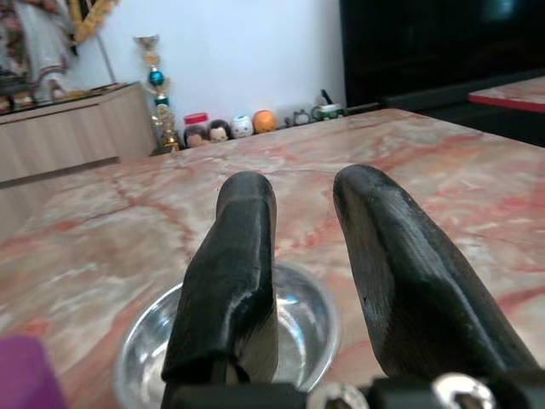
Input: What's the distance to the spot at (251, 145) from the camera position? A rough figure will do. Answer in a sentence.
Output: Looking through the camera, the spot at (251, 145) is about 34 in away.
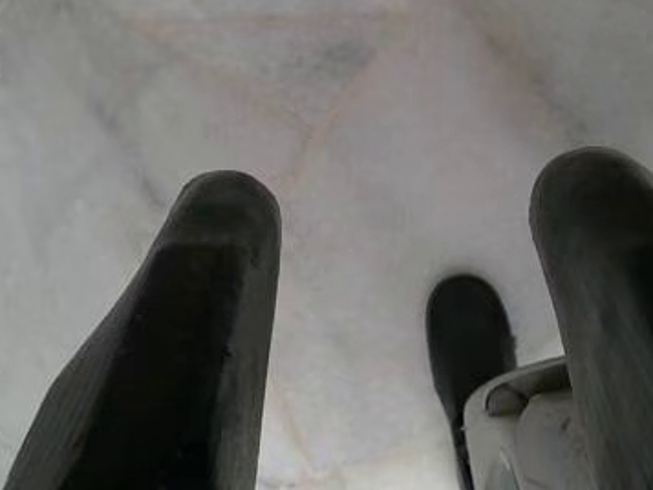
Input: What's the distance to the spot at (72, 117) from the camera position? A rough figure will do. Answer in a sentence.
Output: Looking through the camera, the spot at (72, 117) is about 27 in away.
